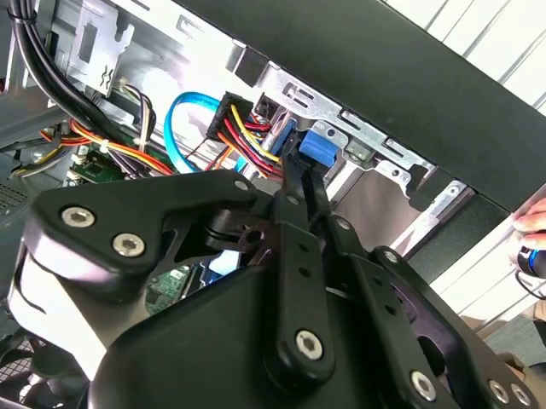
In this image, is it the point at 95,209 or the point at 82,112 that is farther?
the point at 82,112

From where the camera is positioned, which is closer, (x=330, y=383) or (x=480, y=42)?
(x=330, y=383)

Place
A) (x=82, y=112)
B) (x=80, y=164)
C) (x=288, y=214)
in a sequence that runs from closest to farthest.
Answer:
(x=288, y=214), (x=82, y=112), (x=80, y=164)

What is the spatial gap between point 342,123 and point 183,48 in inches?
8.17

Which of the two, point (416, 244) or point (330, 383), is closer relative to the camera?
point (330, 383)

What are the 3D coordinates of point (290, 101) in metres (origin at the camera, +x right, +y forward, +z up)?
(0.007, 0.134, 0.040)

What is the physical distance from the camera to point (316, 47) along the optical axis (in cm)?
12.0

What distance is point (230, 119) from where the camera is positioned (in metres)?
0.16

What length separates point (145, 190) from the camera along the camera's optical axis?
89 mm

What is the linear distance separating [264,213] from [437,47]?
83 mm

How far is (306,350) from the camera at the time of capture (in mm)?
63

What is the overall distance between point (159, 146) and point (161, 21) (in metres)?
0.22

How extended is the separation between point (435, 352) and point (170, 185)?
8.9 centimetres

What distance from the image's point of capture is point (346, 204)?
317 millimetres

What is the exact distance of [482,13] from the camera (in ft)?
0.84

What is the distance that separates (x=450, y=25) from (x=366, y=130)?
7.75 inches

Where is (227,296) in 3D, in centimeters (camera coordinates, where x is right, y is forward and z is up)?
(-1.0, 7.6, -2.1)

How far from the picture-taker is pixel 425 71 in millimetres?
119

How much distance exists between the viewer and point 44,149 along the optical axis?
0.33 meters

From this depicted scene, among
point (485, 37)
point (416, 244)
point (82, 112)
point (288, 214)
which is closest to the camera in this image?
point (288, 214)

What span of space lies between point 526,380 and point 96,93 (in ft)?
1.85

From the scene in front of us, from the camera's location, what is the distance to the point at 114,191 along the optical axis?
8.3cm

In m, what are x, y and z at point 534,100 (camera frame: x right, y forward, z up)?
(0.224, 0.286, 0.087)
